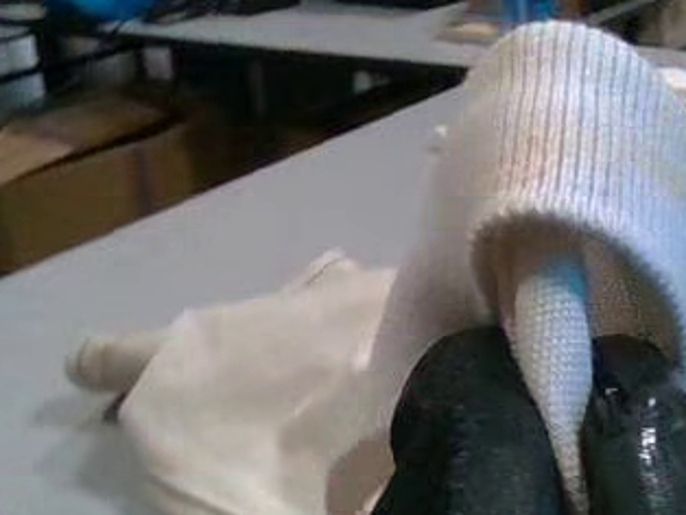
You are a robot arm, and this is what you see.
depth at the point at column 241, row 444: 42.9 cm
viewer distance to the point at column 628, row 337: 8.4 cm
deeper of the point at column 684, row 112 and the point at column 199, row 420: the point at column 199, row 420
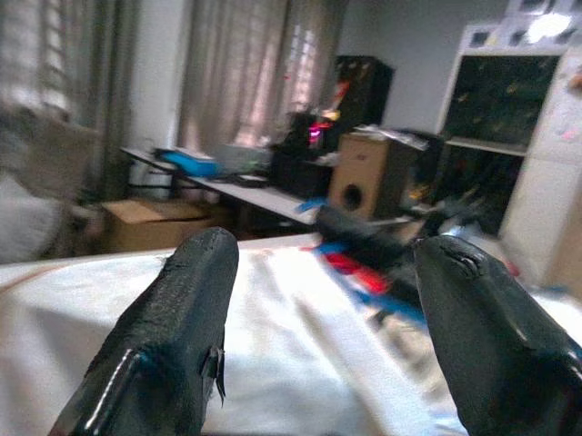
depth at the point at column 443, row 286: 8.3 cm
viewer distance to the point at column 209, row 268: 7.6 cm
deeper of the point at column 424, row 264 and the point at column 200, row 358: the point at column 424, row 264
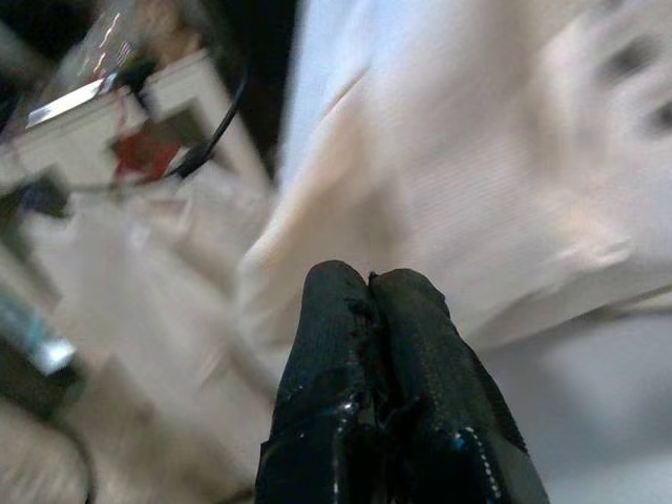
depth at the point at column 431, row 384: 6.0 cm
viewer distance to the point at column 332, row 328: 6.7 cm
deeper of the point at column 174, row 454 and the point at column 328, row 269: the point at column 174, row 454
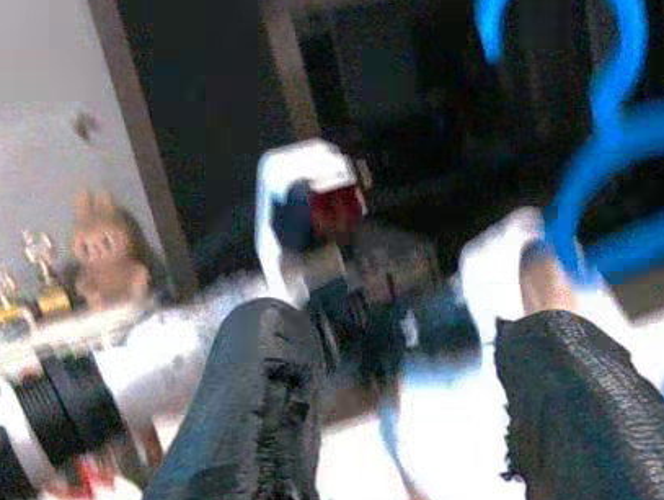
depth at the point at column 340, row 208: 29.9 cm
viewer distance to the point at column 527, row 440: 8.0 cm
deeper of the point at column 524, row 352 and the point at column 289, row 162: the point at column 289, row 162
